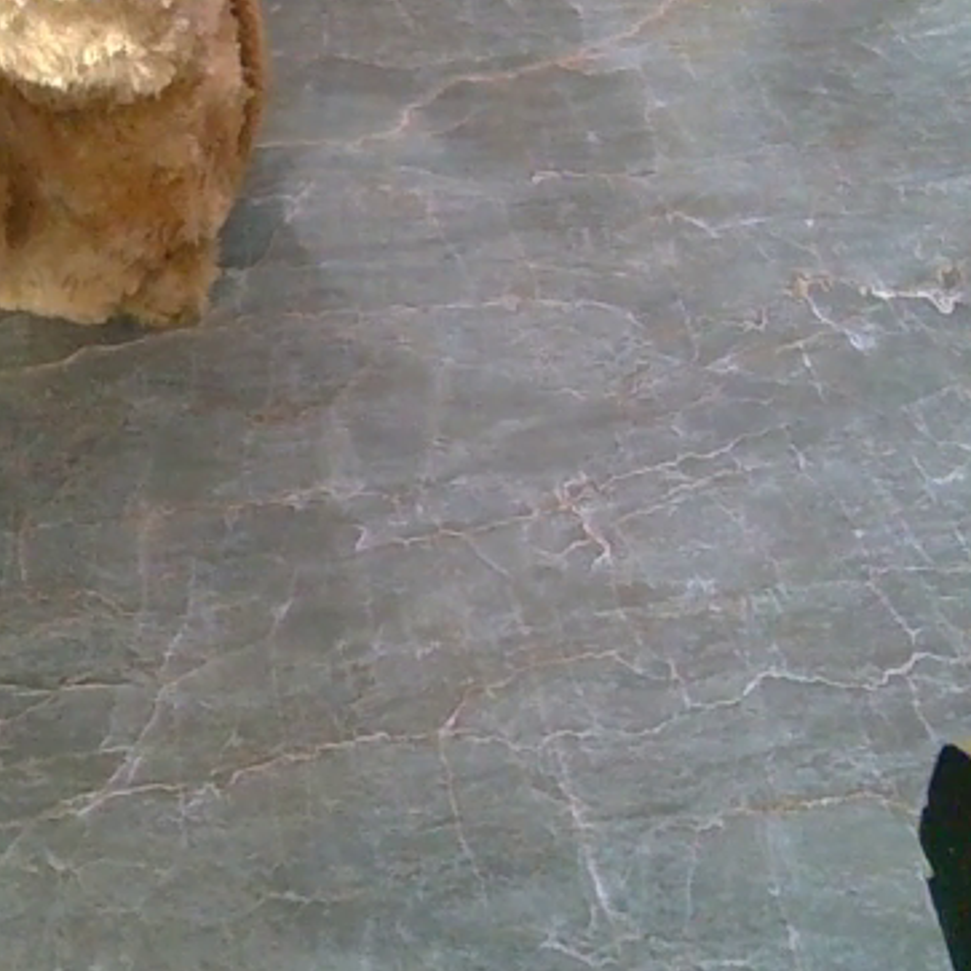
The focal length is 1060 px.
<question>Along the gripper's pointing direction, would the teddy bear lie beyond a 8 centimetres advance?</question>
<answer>yes</answer>
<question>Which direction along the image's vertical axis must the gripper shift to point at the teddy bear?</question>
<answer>To point right at the teddy bear, the image-frame shift for the gripper is up.</answer>
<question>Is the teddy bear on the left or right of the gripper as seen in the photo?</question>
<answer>To bring the tool in line with the teddy bear, nudge it left.</answer>
